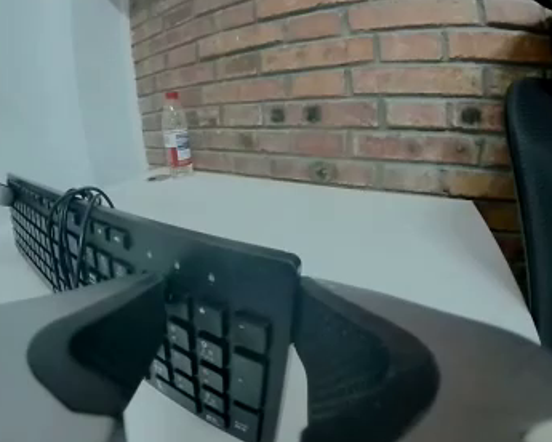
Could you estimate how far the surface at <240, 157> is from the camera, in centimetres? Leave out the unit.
56.7
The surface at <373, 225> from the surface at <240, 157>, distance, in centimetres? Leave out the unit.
34.7
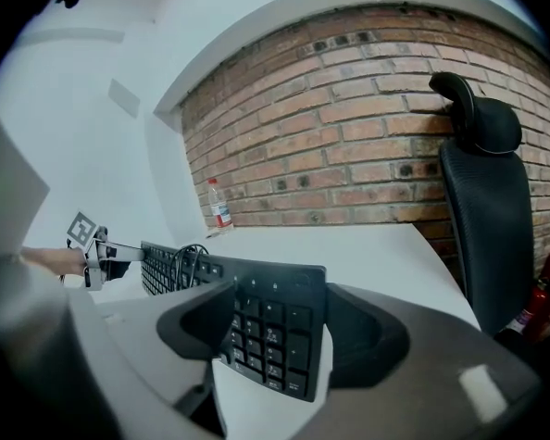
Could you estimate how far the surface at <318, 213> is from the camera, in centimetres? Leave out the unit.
42.4
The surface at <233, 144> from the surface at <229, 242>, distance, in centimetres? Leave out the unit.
36.0
